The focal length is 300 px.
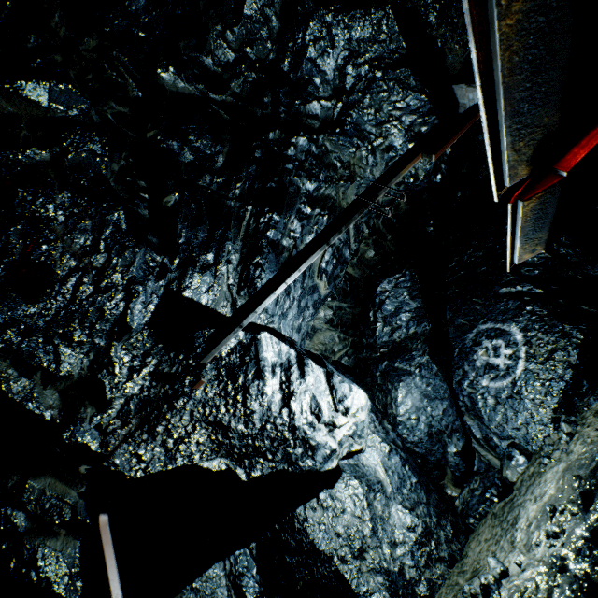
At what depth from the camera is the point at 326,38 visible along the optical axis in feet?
15.0

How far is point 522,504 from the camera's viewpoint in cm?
560

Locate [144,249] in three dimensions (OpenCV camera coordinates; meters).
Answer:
(-1.35, -0.43, 2.62)

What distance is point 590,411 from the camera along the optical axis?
6.00 m

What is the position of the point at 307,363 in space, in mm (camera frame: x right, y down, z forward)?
(155, 1120, 5234)

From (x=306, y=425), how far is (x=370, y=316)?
20.6 ft

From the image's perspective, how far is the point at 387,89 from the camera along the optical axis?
16.5 ft

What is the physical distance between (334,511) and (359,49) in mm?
8745

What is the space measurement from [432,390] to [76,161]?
9565 millimetres

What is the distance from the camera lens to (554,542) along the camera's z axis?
13.5 ft

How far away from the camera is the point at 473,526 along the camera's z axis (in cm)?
720

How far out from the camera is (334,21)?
4.35 metres

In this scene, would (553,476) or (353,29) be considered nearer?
(353,29)

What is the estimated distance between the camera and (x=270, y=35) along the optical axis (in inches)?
177

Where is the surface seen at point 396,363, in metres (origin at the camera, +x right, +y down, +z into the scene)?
(3.13, 2.05, 9.57)

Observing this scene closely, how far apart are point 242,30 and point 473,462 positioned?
11.0 m

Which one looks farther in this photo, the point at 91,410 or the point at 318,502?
the point at 318,502

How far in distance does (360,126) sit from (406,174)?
1.69 metres

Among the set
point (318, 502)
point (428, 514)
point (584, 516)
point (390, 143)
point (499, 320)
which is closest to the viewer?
point (584, 516)

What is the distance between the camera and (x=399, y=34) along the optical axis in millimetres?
4531

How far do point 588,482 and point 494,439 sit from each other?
3976 millimetres

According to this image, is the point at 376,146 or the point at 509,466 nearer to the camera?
the point at 376,146

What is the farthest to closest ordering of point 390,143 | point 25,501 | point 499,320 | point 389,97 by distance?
point 499,320, point 390,143, point 389,97, point 25,501
